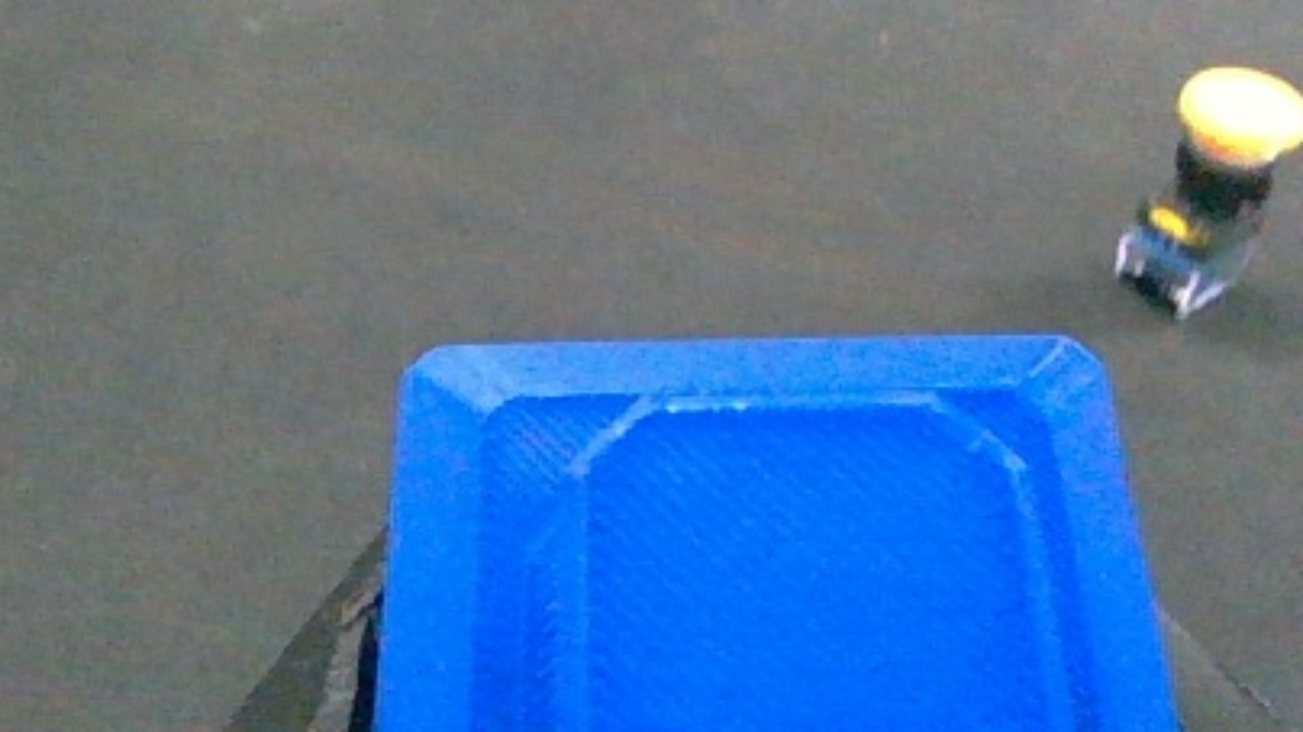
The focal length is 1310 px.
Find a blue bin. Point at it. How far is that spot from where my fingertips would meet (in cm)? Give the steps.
Where the fingertips would meet: at (745, 586), depth ≈ 10.0 cm
Blue bin: at (778, 720), depth ≈ 6.6 cm
Ahead = object depth − fingertip depth = 6.6 − 10.0 = -3.4 cm
Right of the fingertips ≈ -0.1 cm
Down from the fingertips ≈ -0.1 cm
Total distance = √(ahead² + right² + down²) = √((-3.4)² + (-0.1)² + (-0.1)²) = 3.4 cm
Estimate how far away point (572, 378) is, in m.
0.075
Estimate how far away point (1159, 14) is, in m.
0.629
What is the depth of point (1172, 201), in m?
0.439
